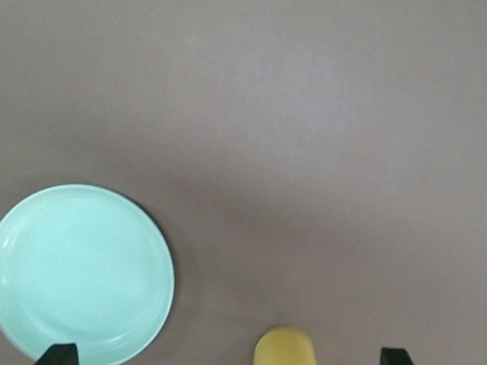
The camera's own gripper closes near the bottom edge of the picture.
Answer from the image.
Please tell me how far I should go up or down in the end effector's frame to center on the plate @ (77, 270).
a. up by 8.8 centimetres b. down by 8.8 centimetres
b
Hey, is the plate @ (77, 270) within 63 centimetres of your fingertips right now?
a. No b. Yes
b
